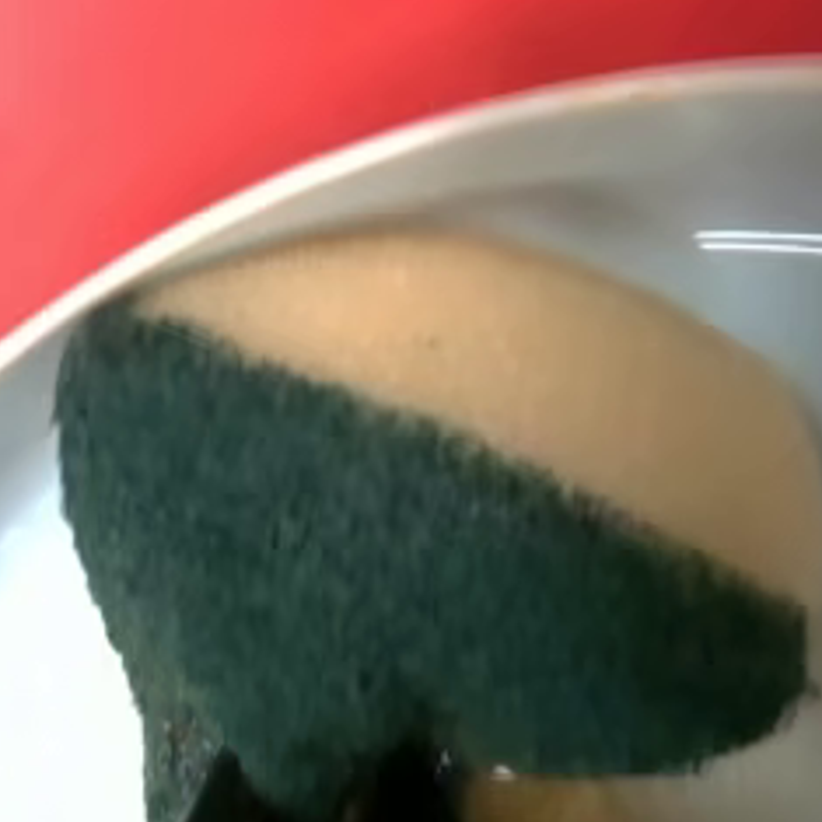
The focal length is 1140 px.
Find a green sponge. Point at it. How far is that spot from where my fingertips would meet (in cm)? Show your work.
Where the fingertips would meet: at (312, 800), depth ≈ 9.5 cm
Green sponge: at (379, 568), depth ≈ 8.8 cm
Forward = object depth - fingertip depth = 8.8 - 9.5 = -0.7 cm
Right of the fingertips ≈ 0.5 cm
Down from the fingertips ≈ -2.1 cm
Straight-line distance = √(forward² + right² + down²) = √((-0.7)² + 0.5² + (-2.1)²) = 2.3 cm
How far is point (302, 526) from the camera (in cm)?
8.8
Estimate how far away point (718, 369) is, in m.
0.091
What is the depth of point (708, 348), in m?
0.091
